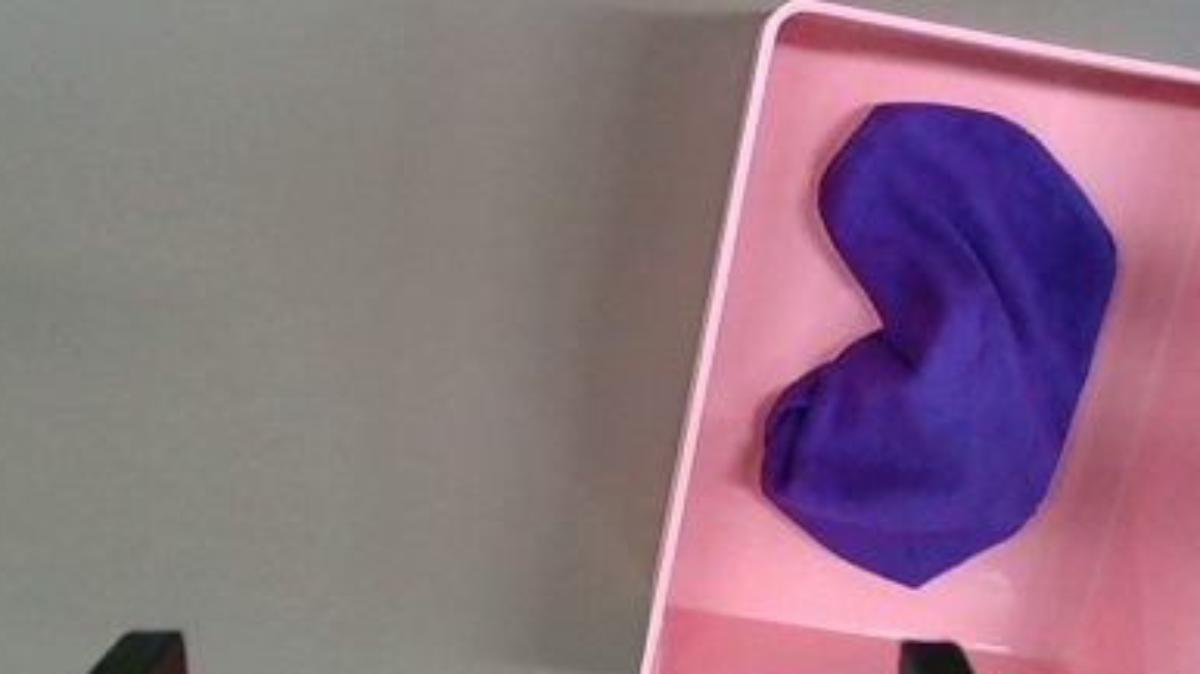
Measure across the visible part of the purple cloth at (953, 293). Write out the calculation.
Actual size ≈ 22.6 cm
Edges: (890, 577), (993, 117)
Size in the image = √((993 - 890)² + (577 - 117)²) = 471 px
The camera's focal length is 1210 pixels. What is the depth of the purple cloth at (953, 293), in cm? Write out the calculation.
Depth = focal length × actual size / size in the image = 1210 × 22.6 / 471 = 58.1 cm
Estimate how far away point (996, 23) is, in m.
0.544
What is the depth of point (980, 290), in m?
0.544
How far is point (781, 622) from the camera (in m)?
0.613
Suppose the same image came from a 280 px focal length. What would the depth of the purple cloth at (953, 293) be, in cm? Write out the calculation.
Depth = focal length × actual size / size in the image = 280 × 22.6 / 471 = 13.4 cm
